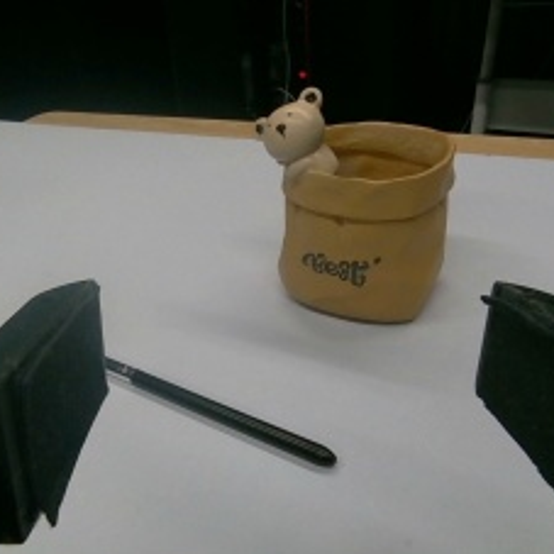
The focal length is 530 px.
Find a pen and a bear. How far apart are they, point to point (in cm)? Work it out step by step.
Pen: at (259, 430), depth ≈ 21.2 cm
Bear: at (291, 130), depth ≈ 22.3 cm
Offset across the image ≈ 12.4 cm
Depth offset = 22.3 - 21.2 = 1.1 cm
Straight-line distance = √(offset across the image² + depth offset²) = √(12.4² + 1.1²) = 12.4 cm
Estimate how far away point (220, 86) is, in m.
1.614
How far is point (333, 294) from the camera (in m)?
0.253
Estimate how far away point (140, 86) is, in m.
1.424
